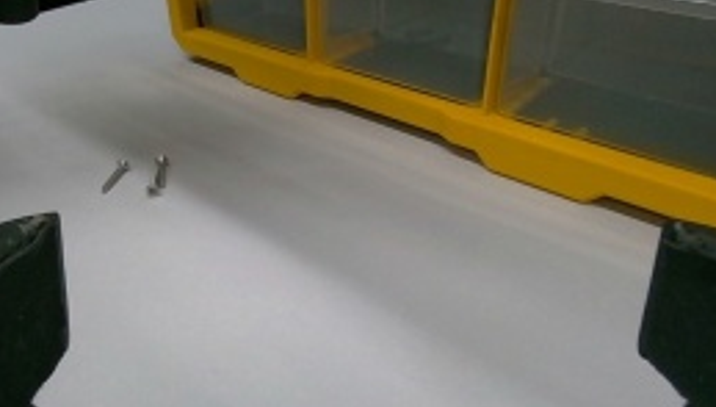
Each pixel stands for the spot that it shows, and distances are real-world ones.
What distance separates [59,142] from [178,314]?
0.18 meters

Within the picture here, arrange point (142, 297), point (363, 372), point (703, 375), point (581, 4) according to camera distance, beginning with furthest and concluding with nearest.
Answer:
point (581, 4), point (142, 297), point (363, 372), point (703, 375)

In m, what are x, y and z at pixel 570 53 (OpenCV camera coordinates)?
(0.092, -0.066, 0.274)

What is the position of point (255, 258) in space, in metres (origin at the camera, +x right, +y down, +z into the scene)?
(-0.044, 0.024, 0.255)

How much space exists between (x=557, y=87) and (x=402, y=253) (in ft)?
0.35

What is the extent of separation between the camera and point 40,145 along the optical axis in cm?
34.2

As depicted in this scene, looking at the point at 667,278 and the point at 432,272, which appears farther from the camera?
the point at 432,272

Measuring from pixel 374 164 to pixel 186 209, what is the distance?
9.9 centimetres

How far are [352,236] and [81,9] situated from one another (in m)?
0.46

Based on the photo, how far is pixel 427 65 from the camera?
32.5 centimetres

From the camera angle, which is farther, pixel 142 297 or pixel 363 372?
pixel 142 297

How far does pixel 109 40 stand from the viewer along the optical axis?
496 millimetres

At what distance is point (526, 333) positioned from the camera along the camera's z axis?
220mm

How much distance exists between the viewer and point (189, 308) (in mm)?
230

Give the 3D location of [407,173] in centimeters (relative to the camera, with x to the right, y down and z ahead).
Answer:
(2.4, -1.6, 31.1)

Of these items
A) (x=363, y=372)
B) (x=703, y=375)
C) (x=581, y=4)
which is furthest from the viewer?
(x=581, y=4)

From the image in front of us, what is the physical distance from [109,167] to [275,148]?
0.09 metres

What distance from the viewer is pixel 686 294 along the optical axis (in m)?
0.09

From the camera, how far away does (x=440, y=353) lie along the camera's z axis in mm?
213

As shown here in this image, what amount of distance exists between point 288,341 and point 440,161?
0.14 metres

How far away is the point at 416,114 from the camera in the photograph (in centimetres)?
33.2

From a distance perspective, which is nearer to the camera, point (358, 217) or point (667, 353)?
point (667, 353)

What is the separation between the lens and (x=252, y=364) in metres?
0.21
